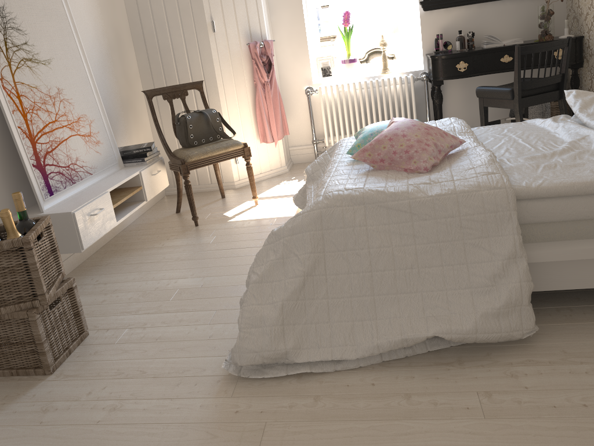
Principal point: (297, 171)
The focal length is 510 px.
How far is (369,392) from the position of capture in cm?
159

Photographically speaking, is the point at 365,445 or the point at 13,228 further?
the point at 13,228

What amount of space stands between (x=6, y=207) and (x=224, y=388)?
149cm

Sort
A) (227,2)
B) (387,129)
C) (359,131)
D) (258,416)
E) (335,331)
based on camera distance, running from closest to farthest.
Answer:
(258,416) < (335,331) < (387,129) < (359,131) < (227,2)

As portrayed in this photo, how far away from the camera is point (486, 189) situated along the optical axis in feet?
5.75

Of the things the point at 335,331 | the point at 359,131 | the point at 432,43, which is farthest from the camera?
the point at 432,43

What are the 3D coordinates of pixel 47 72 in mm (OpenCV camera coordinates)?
(-1339, -532, 2751)

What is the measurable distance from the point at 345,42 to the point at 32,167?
2.82 m

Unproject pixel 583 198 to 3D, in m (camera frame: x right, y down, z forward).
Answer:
(0.99, 0.09, 1.76)

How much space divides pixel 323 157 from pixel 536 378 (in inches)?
66.8

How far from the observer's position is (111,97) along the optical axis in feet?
11.6

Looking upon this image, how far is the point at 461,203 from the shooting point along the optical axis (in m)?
1.76

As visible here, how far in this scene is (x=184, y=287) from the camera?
2494 millimetres

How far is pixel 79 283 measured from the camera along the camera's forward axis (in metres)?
2.72

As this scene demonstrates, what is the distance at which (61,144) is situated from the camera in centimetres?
273

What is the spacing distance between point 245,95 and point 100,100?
122 cm

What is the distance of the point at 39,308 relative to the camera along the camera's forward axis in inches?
74.4

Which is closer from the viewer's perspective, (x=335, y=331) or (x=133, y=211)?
(x=335, y=331)

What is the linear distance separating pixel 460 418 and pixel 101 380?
1233mm

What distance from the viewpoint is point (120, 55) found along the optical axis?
3.72 metres

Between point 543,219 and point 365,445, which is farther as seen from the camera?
point 543,219

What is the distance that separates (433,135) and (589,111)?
3.05ft

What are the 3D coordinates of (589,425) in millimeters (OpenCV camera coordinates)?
(768, 667, 1347)
